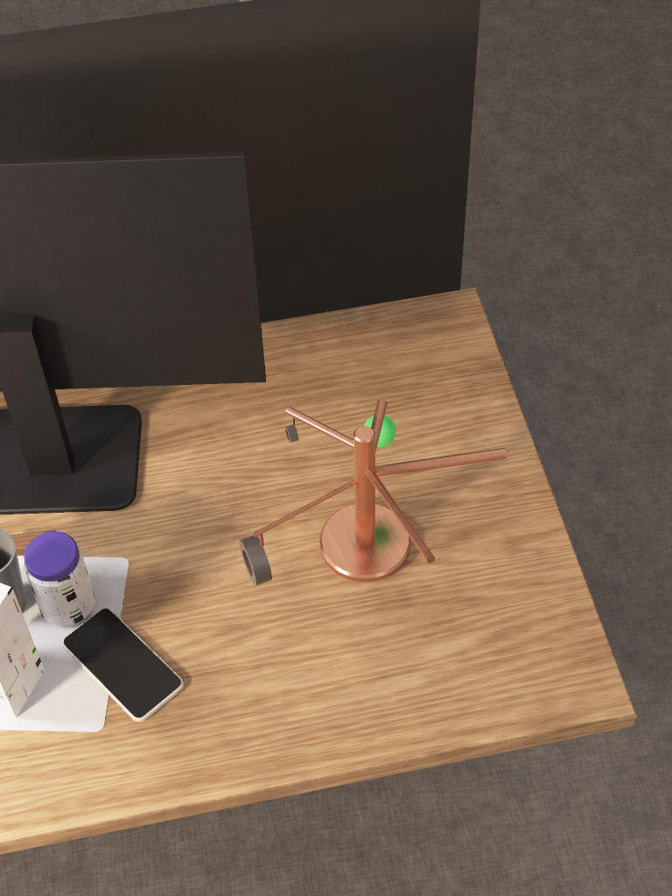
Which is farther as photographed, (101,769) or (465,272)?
(465,272)

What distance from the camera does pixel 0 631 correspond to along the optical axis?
1461 millimetres

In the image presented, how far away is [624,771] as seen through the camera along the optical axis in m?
2.404

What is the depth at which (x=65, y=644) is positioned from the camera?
5.290ft

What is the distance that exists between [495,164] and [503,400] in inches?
66.54

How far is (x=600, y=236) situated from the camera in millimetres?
3230

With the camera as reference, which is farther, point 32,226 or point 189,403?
point 189,403

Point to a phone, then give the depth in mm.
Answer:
(122, 664), 1594 mm

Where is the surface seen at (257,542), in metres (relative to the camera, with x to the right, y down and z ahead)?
(-0.087, 0.106, 1.530)

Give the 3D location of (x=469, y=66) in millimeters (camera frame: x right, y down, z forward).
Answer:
(174, -499, 1791)

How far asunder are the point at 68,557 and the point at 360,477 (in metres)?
0.345

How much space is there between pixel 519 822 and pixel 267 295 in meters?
1.013

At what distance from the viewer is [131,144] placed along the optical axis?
5.836 feet

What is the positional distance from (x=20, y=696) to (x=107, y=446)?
0.373m

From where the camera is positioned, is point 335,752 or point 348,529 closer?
point 335,752

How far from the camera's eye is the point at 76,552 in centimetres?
156.8

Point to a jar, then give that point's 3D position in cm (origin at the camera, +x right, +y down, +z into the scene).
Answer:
(59,578), at (-31.5, 14.9, 155.8)

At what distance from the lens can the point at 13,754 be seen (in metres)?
1.537

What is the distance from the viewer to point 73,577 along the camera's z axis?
5.150 ft
